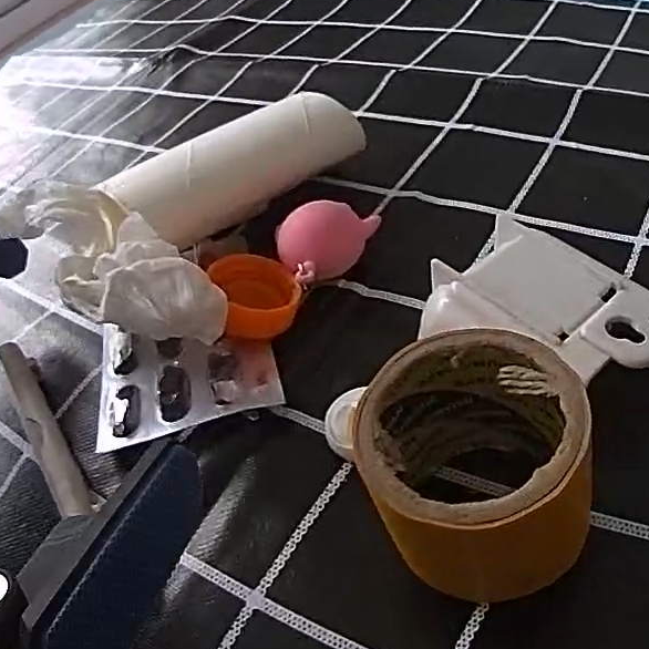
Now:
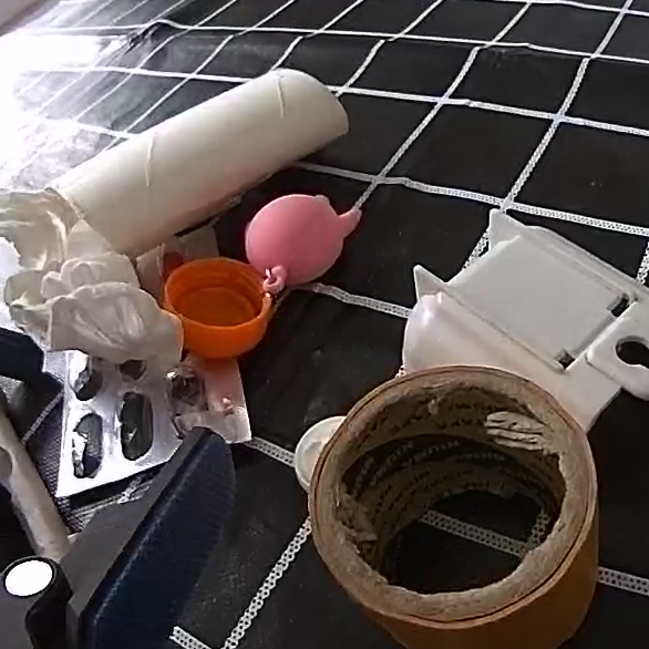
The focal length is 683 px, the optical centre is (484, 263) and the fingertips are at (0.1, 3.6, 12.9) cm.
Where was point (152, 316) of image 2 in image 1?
[202, 289]
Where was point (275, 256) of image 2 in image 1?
[304, 252]
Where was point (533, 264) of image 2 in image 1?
[534, 259]
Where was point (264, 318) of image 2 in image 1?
[295, 305]
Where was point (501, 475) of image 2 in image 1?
[506, 432]
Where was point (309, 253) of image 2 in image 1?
[334, 251]
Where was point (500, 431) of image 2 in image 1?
[509, 381]
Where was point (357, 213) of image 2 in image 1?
[376, 218]
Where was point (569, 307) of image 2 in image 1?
[565, 293]
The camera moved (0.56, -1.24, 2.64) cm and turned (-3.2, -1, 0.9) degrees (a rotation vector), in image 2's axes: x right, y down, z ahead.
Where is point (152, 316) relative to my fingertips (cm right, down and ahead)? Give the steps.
Match in image 1: (202, 289)
Lens distortion: too large to triangulate
Depth by eye ≈ 15.1 cm
Right of the camera ≈ -8.0 cm
Down from the camera ≈ 1.3 cm
From the fingertips = (right, down, depth) − fingertips = (-8.0, 1.3, 15.1) − (0.1, 3.6, 12.9) = (-8.1, -2.3, 2.2) cm
Would closing now pinch that exact spot? no
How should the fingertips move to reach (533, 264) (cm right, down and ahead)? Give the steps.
Match in image 1: (534, 259)
Lens distortion: small
Corrected for the turn = (534, 259) rotated by (3.2, 1, -0.9) degrees = (546, 220)
Parallax in y = 220 − 264 = -44 px
Pixels from centre = 220 − 263 = -43 px
Depth = (focal length × move down − pixels from centre × move ahead) / parallax = (683 × (-1.24) − (-43) × 2.64) / (-44) = (-846.92 − (-113.52)) / (-44) = -733.4 / (-44) = 16.7 cm
Right of the camera = (x − centre x) × depth / focal length = (533 − 484) × 16.7 / 683 = 1.2 cm
Down from the camera = (y − centre y) × depth / focal length = (264 − 263) × 16.7 / 683 = 0.0 cm
From the fingertips = (right, down, depth) − fingertips = (1.2, 0.0, 16.7) − (0.1, 3.6, 12.9) = (1.1, -3.6, 3.8) cm
Would closing now pinch that exact spot? no
